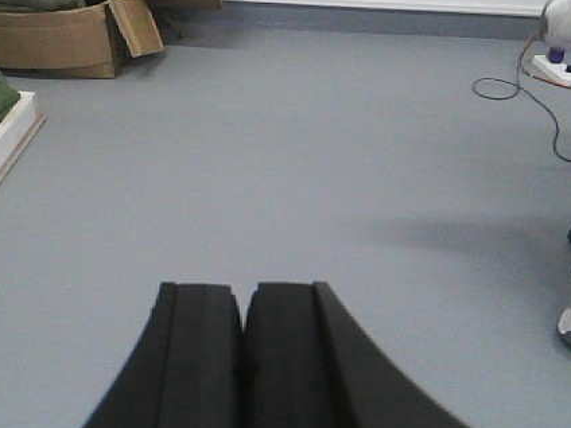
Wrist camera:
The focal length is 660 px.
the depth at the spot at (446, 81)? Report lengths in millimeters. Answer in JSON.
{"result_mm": 2390}
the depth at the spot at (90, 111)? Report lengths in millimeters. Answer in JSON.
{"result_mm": 2085}
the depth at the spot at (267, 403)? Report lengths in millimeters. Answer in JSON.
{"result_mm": 106}
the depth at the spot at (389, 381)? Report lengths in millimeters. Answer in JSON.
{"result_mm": 103}
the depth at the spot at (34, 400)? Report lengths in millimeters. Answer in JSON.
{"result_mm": 1208}
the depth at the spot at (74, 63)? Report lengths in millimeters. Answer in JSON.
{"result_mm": 2217}
